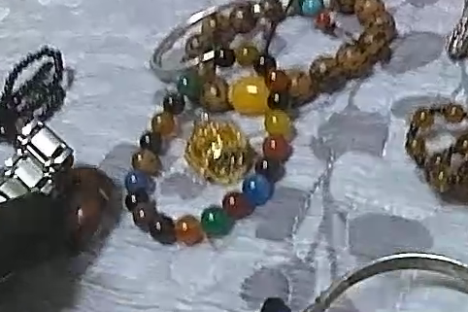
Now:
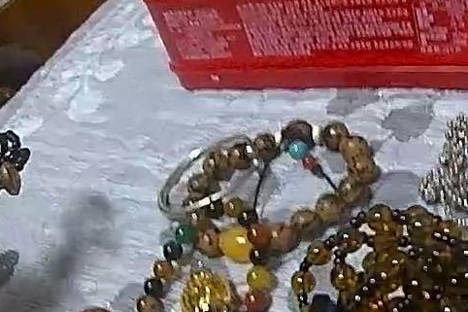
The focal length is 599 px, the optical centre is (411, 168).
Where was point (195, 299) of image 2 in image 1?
[204, 148]
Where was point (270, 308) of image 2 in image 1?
[291, 157]
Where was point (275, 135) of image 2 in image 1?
out of view
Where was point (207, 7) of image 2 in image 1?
out of view
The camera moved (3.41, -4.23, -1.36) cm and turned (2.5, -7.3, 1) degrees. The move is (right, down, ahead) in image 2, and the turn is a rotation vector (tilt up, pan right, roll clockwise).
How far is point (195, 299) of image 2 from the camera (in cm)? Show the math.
Match in image 1: (204, 148)
Lens distortion: too large to triangulate
Estimated depth ~ 19.5 cm
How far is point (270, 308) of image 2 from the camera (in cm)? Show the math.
Match in image 1: (291, 157)
Lens distortion: too large to triangulate
Estimated depth ~ 19.4 cm
